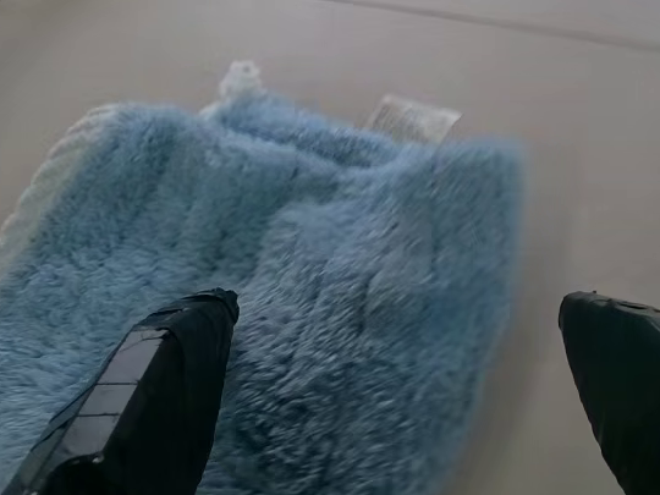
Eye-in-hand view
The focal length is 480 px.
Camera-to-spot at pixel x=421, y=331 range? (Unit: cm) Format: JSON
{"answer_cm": 9.0}
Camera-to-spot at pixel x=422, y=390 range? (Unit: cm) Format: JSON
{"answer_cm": 8.6}
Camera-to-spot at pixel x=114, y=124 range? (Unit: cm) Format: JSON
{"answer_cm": 12.3}
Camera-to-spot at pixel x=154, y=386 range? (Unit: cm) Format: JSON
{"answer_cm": 6.3}
